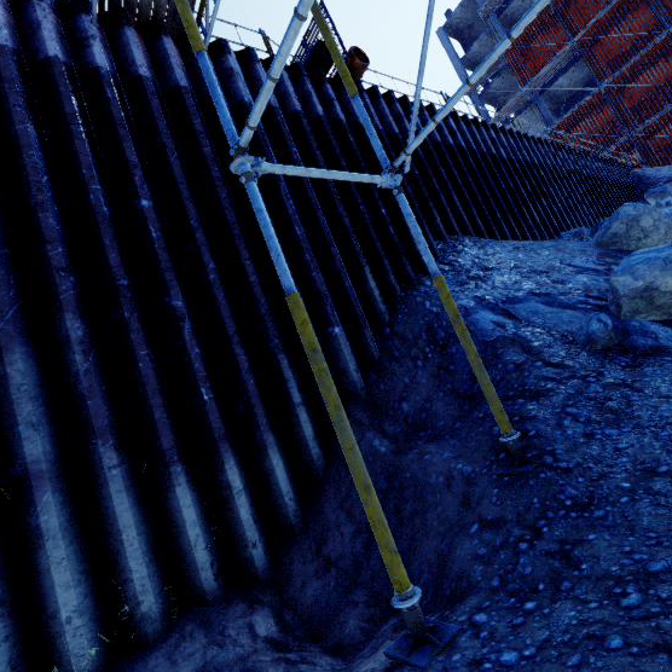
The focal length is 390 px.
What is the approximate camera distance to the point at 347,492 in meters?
4.18

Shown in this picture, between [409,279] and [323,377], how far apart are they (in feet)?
15.7

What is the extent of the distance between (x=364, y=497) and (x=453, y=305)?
183 cm

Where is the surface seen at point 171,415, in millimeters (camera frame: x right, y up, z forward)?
(-1671, -806, 3934)

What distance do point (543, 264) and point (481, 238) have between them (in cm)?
182

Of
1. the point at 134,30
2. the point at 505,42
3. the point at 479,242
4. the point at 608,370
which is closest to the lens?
the point at 505,42

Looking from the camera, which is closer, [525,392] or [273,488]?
[525,392]

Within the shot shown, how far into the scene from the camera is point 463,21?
36729 mm

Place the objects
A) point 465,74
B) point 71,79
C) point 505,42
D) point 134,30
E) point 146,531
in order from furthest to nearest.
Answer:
point 465,74 > point 134,30 > point 71,79 > point 146,531 > point 505,42

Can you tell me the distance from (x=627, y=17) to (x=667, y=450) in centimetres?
3460

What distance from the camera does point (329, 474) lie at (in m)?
4.44

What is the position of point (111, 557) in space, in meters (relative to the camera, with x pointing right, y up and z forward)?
(-1.92, -1.90, 3.30)

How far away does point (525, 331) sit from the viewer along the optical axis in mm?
4845

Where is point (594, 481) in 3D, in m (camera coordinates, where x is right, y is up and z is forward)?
(1.75, -0.99, 2.58)

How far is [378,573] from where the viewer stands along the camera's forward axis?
3.39 m

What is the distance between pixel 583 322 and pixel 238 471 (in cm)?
447

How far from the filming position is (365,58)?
8.20 metres

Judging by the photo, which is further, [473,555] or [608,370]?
[608,370]

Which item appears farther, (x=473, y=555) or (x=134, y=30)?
(x=134, y=30)

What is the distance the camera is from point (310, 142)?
668 cm

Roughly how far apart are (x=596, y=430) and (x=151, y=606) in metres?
3.93

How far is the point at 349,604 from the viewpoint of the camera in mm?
3267

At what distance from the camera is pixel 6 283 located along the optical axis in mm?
3610
